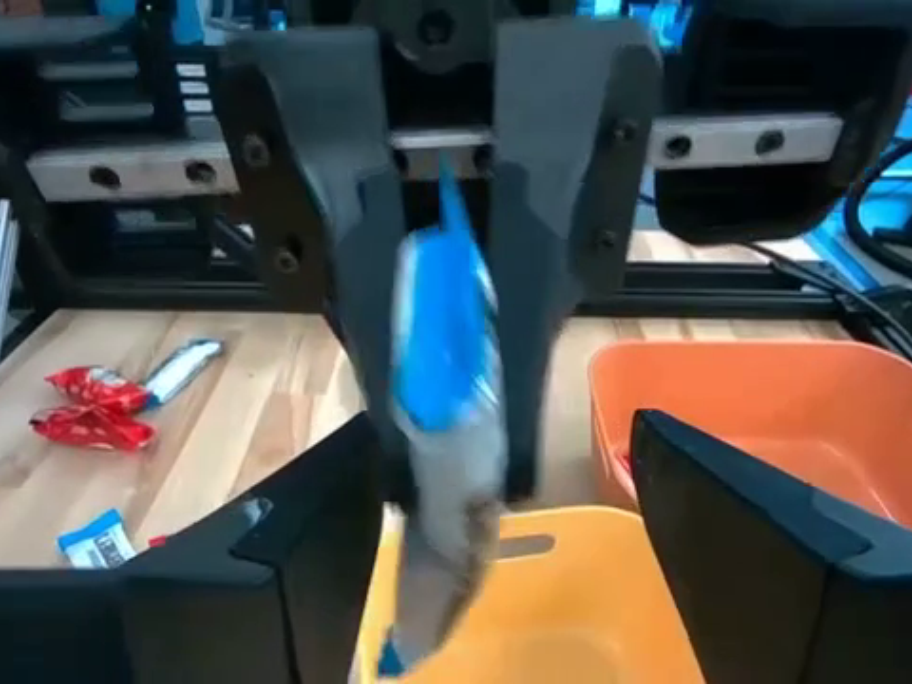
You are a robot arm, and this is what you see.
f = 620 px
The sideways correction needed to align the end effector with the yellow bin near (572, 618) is 4.3 centimeters to the right.
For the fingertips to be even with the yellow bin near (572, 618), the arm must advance 14.6 centimeters.
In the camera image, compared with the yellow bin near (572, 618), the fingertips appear higher.
